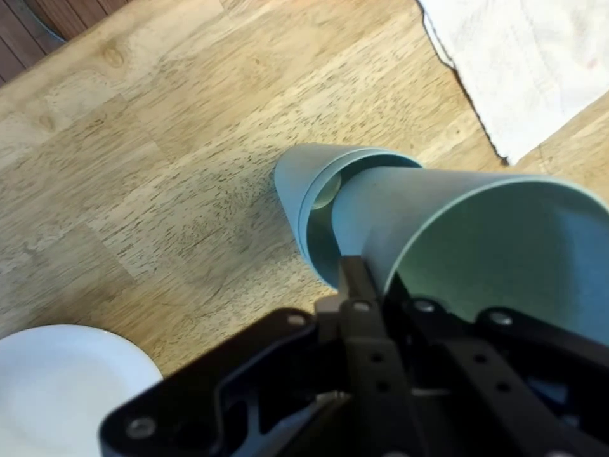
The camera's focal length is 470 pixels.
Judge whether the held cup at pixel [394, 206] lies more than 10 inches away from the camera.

no

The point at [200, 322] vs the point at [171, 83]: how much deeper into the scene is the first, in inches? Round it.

3 inches, approximately.

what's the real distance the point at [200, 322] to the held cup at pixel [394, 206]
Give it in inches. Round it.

12 inches or so.

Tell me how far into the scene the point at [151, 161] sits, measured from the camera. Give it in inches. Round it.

Maybe 14 inches.

